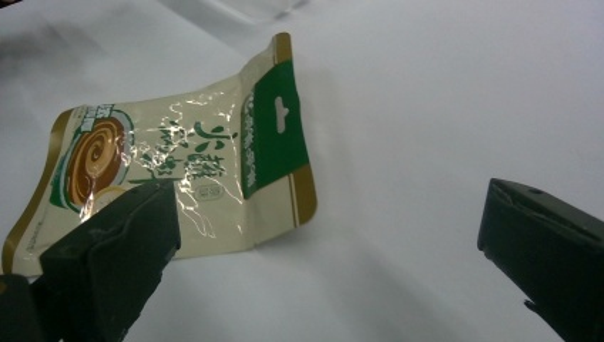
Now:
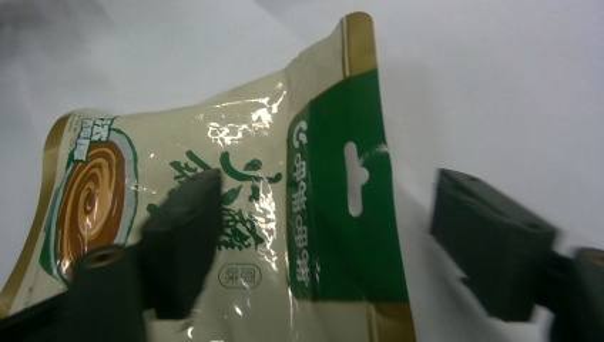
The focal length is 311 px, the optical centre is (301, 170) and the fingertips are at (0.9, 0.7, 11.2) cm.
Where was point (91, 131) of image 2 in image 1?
[96, 112]
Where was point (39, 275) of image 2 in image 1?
[49, 211]
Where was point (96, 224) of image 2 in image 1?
[101, 166]
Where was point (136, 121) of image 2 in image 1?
[132, 104]
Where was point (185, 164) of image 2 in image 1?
[169, 129]
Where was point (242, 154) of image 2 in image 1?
[210, 122]
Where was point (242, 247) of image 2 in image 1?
[210, 175]
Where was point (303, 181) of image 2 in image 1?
[251, 127]
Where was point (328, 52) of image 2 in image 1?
[265, 56]
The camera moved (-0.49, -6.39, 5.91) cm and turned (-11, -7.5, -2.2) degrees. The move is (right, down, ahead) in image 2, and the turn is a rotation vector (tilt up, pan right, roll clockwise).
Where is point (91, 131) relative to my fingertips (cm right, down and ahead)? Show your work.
In image 1: (96, 112)
Lens distortion: small
Corrected for the turn = (96, 112) rotated by (11, 7.5, 2.2) degrees = (144, 47)
Disparity in y = 47 - 131 = -84 px
Pixels from centre = 47 - 170 = -123 px
Depth = (focal length × move down - pixels from centre × move ahead) / disparity = (311 × (-6.39) - (-123) × 5.91) / (-84) = (-1987.29 - (-726.93)) / (-84) = -1260.36 / (-84) = 15.0 cm
Right of the camera = (x - centre x) × depth / focal length = (91 - 301) × 15.0 / 311 = -10.1 cm
Down from the camera = (y - centre y) × depth / focal length = (131 - 170) × 15.0 / 311 = -1.9 cm
Offset = (right, down, depth) - fingertips = (-10.1, -1.9, 15.0) - (0.9, 0.7, 11.2) = (-11.0, -2.6, 3.8) cm
Between the fingers? no
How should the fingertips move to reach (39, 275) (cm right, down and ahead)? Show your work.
In image 1: (49, 211)
Lens distortion: small
Corrected for the turn = (49, 211) rotated by (11, 7.5, 2.2) degrees = (111, 142)
Disparity in y = 142 - 275 = -133 px
Pixels from centre = 142 - 170 = -28 px
Depth = (focal length × move down - pixels from centre × move ahead) / disparity = (311 × (-6.39) - (-28) × 5.91) / (-133) = (-1987.29 - (-165.48)) / (-133) = -1821.81 / (-133) = 13.7 cm
Right of the camera ≈ -11.7 cm
Down from the camera ≈ 4.7 cm
Offset = (right, down, depth) - fingertips = (-11.7, 4.7, 13.7) - (0.9, 0.7, 11.2) = (-12.6, 4.0, 2.5) cm
Between the fingers? no
